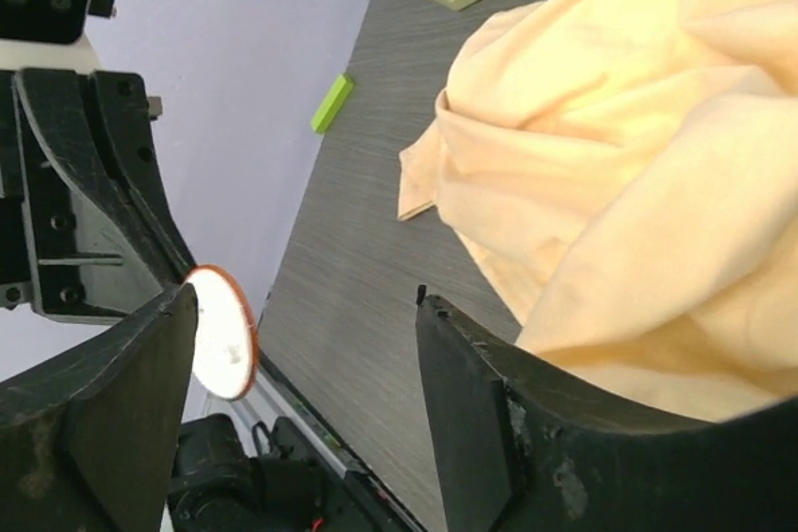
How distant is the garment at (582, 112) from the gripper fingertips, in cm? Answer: 25.8 cm away.
